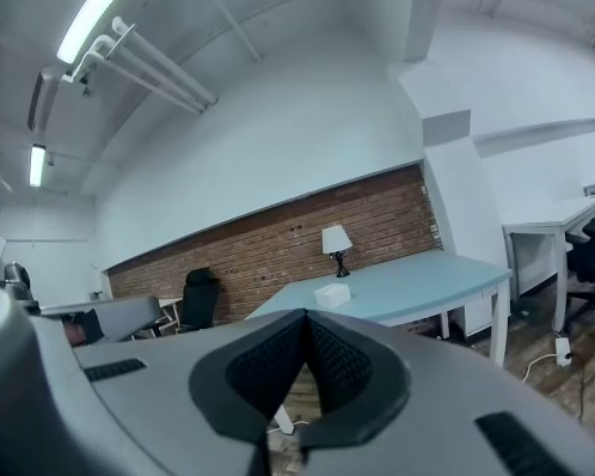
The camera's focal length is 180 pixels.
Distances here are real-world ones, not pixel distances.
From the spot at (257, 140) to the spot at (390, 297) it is 1.53 m.
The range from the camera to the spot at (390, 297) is 0.67 m.
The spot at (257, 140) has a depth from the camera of 1.44 m.
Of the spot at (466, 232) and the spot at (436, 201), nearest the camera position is the spot at (466, 232).
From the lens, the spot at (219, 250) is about 1.77 m away.
